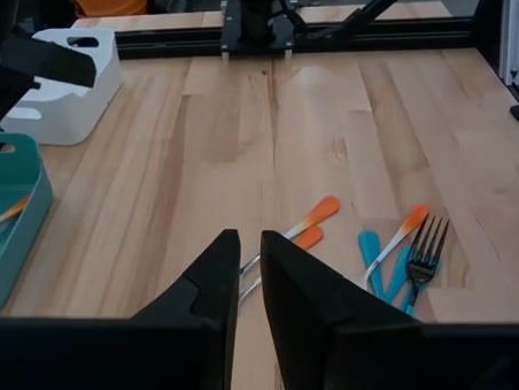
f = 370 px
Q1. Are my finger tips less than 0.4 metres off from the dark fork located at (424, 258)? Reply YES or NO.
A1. YES

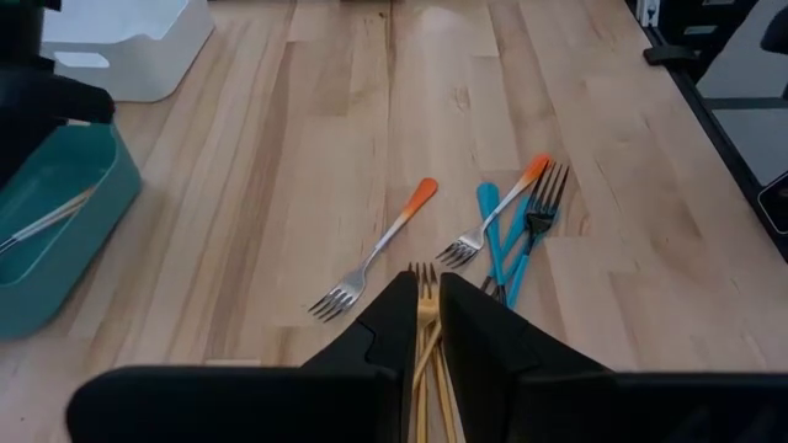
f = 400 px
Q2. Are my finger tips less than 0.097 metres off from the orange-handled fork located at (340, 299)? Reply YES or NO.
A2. NO

